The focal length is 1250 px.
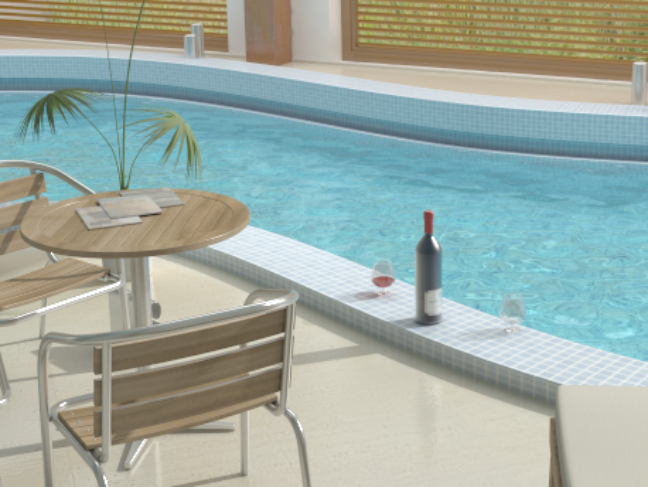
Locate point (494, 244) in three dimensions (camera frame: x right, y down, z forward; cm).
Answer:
(93, 0, 682)

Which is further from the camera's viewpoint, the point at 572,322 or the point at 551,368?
the point at 572,322

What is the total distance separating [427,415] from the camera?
422cm

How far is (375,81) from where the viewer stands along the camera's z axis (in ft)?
31.9

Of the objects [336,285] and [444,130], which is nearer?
[336,285]

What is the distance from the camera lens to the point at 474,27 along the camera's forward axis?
10752mm

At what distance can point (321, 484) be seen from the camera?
12.4ft

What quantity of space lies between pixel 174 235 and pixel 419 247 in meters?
1.22

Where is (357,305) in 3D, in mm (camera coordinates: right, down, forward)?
(134, 243, 5008)

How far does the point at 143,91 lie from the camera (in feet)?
36.6

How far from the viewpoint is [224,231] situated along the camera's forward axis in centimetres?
381

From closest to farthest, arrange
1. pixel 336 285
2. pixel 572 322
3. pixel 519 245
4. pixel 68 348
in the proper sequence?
pixel 68 348, pixel 336 285, pixel 572 322, pixel 519 245

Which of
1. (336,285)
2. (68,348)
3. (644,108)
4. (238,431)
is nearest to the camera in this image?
(238,431)

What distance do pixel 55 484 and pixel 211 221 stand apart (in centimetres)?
91

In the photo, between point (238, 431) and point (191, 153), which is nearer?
point (238, 431)

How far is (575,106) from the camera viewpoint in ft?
28.4

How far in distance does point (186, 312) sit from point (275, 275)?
43 centimetres

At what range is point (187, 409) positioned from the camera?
129 inches

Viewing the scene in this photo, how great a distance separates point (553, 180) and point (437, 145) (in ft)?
4.06

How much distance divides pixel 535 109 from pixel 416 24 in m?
2.71

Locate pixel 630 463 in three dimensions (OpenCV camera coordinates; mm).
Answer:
(717, 514, 2927)

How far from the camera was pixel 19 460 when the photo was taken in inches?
158

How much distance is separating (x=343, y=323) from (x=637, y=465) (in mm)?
2229
